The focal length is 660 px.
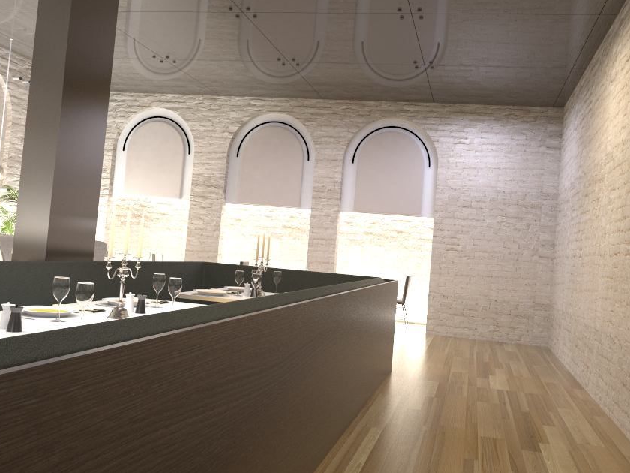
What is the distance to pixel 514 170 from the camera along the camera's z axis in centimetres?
1075

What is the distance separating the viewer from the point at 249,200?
11.9 meters

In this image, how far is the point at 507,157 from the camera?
1078 centimetres

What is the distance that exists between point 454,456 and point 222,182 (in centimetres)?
844

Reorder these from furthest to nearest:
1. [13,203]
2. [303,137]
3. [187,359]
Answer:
[303,137]
[13,203]
[187,359]

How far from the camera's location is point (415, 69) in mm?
9191

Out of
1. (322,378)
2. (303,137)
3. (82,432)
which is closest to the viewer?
(82,432)

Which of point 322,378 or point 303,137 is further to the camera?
point 303,137

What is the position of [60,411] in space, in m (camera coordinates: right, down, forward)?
(-0.51, 0.35, 1.36)

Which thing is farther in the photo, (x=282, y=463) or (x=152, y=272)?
(x=152, y=272)

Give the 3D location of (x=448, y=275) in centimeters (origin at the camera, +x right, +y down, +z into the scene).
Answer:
(221, 64, 1094)

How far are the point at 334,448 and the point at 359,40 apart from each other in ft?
17.9

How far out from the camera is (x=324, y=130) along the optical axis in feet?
37.8

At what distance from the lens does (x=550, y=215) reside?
1059 cm

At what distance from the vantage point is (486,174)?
1086cm

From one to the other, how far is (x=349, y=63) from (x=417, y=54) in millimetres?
1095

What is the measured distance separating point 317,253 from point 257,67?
3.37m

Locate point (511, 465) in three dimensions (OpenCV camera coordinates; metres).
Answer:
(1.23, 1.43, 4.16)

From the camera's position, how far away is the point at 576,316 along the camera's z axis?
7.90 m

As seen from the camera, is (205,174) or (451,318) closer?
(451,318)

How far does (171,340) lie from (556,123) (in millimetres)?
10015

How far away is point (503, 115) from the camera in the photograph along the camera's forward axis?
10.8 m

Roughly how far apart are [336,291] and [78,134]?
2.82m
